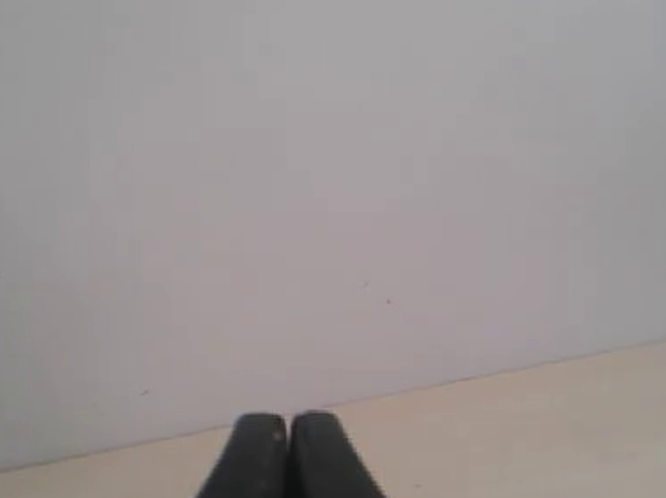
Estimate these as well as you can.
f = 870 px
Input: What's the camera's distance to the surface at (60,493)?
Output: The depth of the surface at (60,493) is 652 millimeters.
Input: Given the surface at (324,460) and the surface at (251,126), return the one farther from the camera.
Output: Of the surface at (324,460) and the surface at (251,126), the one farther from the camera is the surface at (251,126).
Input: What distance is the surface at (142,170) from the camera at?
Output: From where the picture was taken, the surface at (142,170) is about 656 millimeters away.
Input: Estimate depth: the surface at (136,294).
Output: Looking through the camera, the surface at (136,294) is about 677 millimeters away.
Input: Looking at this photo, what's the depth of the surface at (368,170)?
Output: From the lens, the surface at (368,170) is about 653 millimeters away.
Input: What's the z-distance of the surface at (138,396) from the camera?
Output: The camera sees the surface at (138,396) at a depth of 696 millimeters.
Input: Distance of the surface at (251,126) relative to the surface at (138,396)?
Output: From the surface at (138,396) to the surface at (251,126) it is 237 millimeters.
